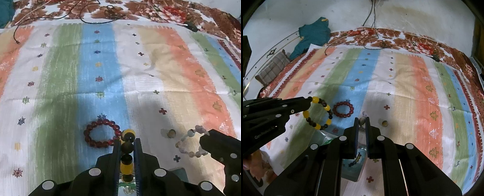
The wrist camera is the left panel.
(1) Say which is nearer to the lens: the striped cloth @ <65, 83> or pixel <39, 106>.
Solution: Going with pixel <39, 106>.
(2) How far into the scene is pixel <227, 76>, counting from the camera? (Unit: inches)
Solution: That's 19.5 inches.
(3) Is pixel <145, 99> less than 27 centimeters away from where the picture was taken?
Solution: No
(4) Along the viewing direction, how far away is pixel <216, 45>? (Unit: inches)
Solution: It's 25.4 inches away.
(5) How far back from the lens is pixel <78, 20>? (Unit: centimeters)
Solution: The camera is 58.3 centimeters from pixel <78, 20>.
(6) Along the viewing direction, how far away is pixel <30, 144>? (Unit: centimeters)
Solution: I'd say 25.9 centimeters.
